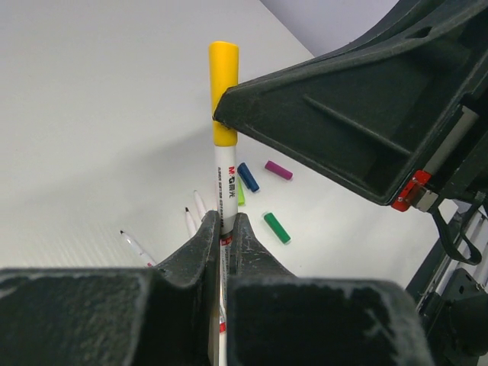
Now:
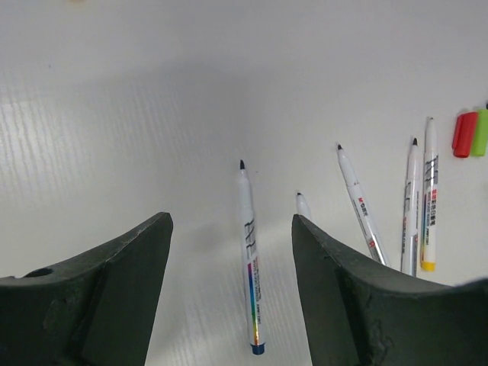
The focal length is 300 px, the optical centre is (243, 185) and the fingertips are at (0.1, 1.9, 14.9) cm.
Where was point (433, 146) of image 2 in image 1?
[201, 208]
